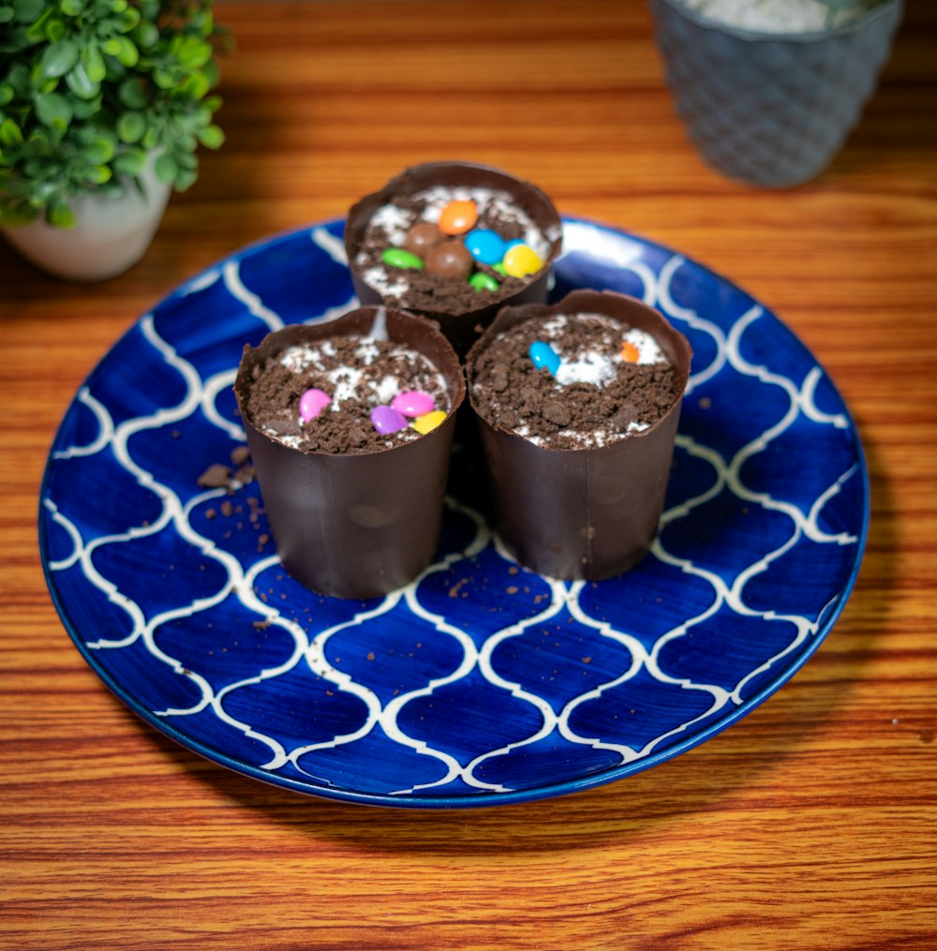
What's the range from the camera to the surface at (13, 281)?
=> about 674 millimeters
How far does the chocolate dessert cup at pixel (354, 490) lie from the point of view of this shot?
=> about 535 millimeters
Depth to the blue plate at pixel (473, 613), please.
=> about 559 millimeters
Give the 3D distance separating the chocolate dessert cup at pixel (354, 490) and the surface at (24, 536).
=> about 123 millimeters
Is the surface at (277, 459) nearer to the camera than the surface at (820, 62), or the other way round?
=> the surface at (277, 459)
